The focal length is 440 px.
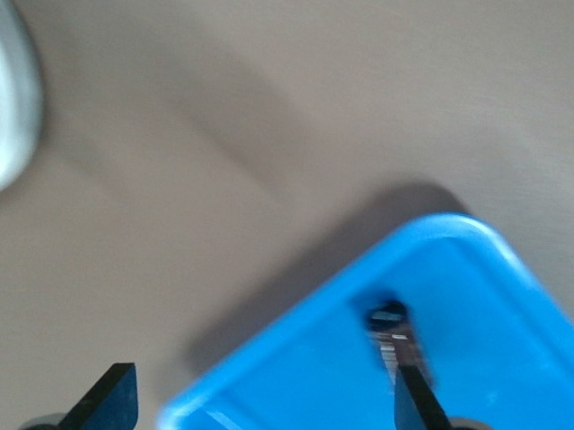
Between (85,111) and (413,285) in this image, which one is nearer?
(85,111)

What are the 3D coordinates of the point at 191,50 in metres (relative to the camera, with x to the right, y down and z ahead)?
(-0.050, -0.087, 0.233)

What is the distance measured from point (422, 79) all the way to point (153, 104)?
147 millimetres

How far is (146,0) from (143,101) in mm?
51

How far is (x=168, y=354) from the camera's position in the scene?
1.035ft

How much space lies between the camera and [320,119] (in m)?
0.243

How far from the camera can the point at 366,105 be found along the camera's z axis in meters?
0.238

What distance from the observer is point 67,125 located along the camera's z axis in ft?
0.831

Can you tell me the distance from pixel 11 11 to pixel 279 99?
0.144 meters

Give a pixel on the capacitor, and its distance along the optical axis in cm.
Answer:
(391, 333), 26.0 cm

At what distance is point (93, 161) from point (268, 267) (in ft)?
0.406

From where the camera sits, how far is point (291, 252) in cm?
27.6

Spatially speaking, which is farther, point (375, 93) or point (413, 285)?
point (413, 285)

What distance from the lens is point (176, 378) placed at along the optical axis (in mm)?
324

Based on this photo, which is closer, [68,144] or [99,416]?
[99,416]

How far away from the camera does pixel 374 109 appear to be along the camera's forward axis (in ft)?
0.782

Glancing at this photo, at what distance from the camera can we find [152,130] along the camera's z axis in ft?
0.825

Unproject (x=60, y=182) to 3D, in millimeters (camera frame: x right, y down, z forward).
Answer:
(-138, -20, 268)
